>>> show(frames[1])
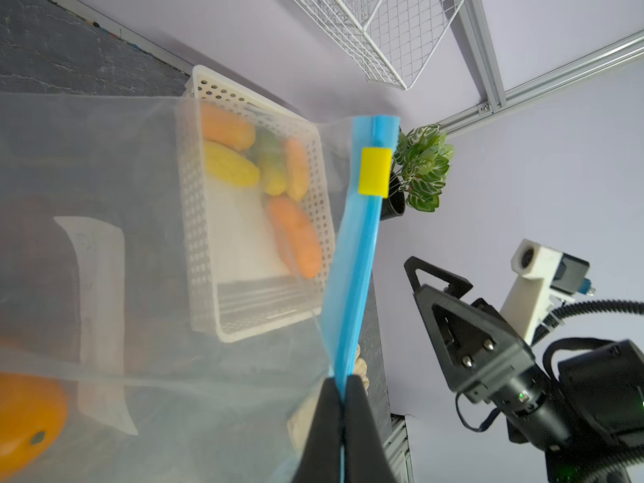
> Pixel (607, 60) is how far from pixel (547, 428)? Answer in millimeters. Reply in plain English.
Around 696 mm, point to point.
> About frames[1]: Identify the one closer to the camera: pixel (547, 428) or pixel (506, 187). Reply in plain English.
Pixel (547, 428) is in front.
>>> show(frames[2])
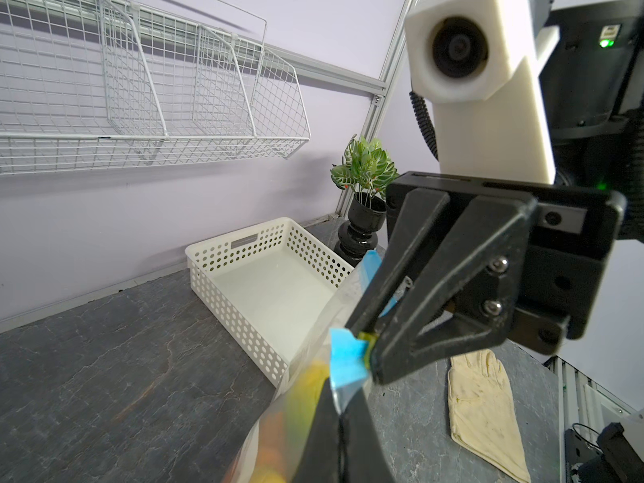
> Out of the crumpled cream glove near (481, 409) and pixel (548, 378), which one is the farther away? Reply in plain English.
The farther one is pixel (548, 378).
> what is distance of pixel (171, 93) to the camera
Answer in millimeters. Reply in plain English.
Approximately 410 mm.
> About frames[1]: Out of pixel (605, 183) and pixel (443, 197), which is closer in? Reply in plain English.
Pixel (605, 183) is in front.
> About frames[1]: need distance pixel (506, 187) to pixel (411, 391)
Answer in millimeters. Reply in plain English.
The distance is about 565 mm.
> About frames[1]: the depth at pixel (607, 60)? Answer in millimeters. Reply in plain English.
516 mm, roughly.
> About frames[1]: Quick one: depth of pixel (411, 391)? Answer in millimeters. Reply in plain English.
Around 756 mm.
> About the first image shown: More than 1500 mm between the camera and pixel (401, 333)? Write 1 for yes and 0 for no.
0
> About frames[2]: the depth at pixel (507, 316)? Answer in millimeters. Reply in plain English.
Somewhere near 108 mm.
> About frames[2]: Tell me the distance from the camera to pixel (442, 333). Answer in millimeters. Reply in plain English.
Estimated at 107 mm.
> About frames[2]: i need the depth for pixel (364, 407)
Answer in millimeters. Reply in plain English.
The camera is 78 mm from pixel (364, 407).
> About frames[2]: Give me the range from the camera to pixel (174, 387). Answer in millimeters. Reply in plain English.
I'd say 389 mm.
